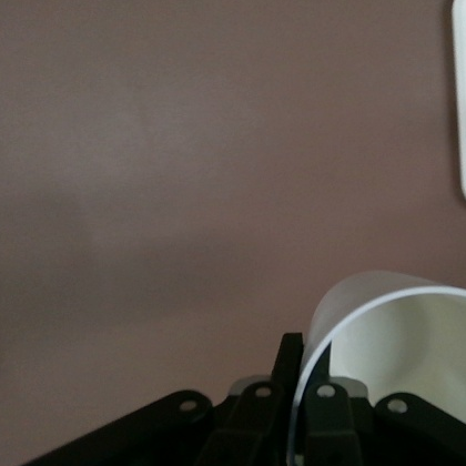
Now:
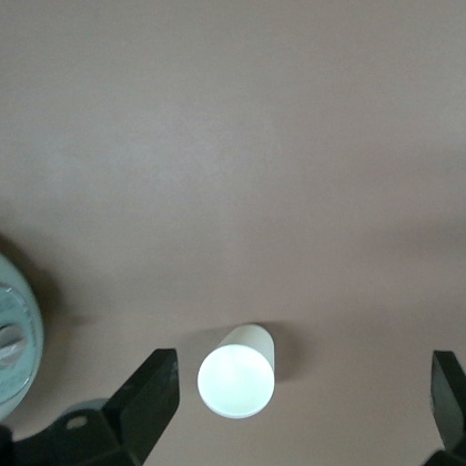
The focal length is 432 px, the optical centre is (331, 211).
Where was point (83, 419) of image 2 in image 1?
on the gripper
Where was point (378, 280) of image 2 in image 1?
[265, 257]
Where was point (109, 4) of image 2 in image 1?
out of view
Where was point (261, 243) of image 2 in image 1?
[128, 222]
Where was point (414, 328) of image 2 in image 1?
[311, 310]
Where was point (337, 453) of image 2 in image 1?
hidden
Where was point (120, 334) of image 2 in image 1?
out of view
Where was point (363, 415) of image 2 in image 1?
hidden
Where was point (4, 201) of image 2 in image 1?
out of view
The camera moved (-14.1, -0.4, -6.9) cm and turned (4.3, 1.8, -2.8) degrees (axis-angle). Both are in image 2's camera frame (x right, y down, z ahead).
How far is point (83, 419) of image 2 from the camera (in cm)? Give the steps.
Same point in image 1: it moves with the camera, so can't triangulate
Depth ≈ 10.5 cm
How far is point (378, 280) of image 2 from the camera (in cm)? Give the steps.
Same point in image 1: (265, 257)
Lens distortion: small
With the camera's turn undone = (265, 257) rotated by (-4.3, -1.8, 2.8) degrees = (247, 287)
Disparity in x = 247 - 378 = -131 px
Pixels from centre = 247 - 331 = -84 px
Depth = (focal length × move right - pixels from centre × move ahead) / disparity = (432 × (-14.1) - (-84) × (-6.9)) / (-131) = (-6091.2 - 579.6) / (-131) = -6670.8 / (-131) = 50.9 cm
